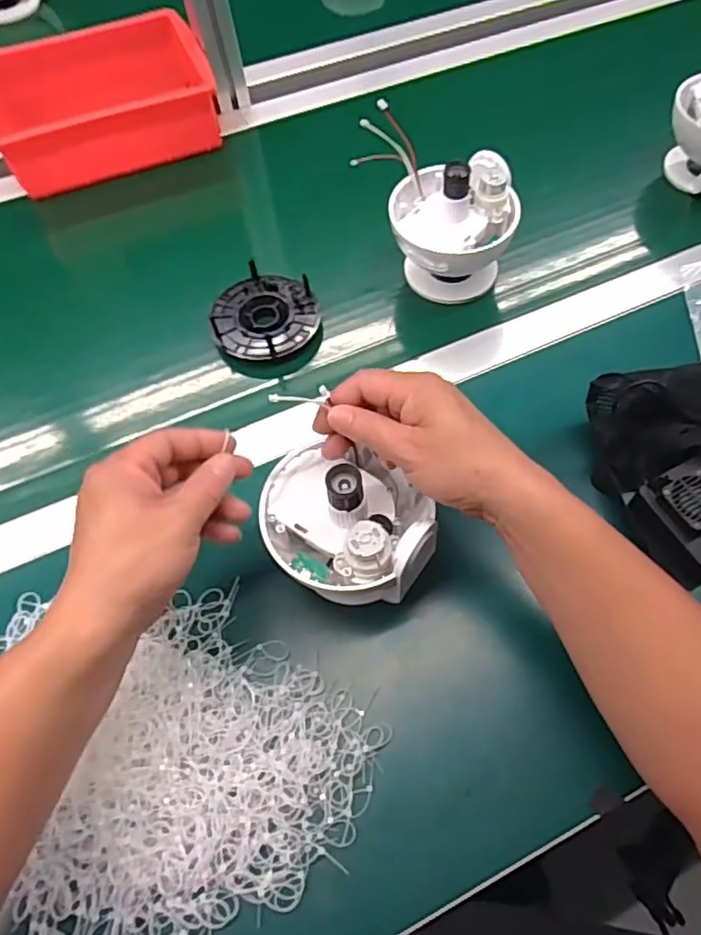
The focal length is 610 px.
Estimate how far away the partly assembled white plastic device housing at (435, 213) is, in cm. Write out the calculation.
Edges: (350, 162), (512, 238)
True size: about 17.1 cm
Size in pixels = sqrt((512 - 350)^2 + (238 - 162)^2) = 179 px
Distance = focal length * true size / size in pixels = 610 * 17.1 / 179 = 58.3 cm
